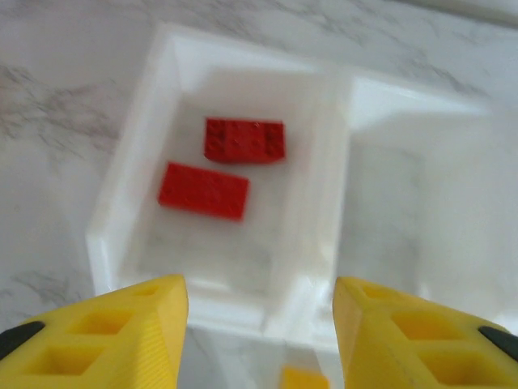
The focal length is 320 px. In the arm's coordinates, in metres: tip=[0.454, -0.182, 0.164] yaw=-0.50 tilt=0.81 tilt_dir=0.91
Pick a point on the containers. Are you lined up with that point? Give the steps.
Containers: pixel (210, 304)
Spot straight below the gripper: (229, 287)
Gap right in the image ≈ -0.013 m
Gap up in the image ≈ -0.009 m
Image right, in the arm's axes = (cos(yaw), sin(yaw)) = (cos(-0.50), sin(-0.50)) = (0.878, -0.479)
Image up, in the arm's axes = (-sin(yaw), cos(yaw)) = (0.479, 0.878)
Move = gap right × image right + gap up × image up = -0.013 × (0.878, -0.479) + (-0.009) × (0.479, 0.878) = (-0.016, -0.002) m
Goal = tip + move = (0.454, -0.182) + (-0.016, -0.002) = (0.438, -0.184) m
Distance to move = √((-0.016)² + (-0.002)²) = 0.016 m
Lined up (within 0.02 m)? 0.016 < 0.02, so yes
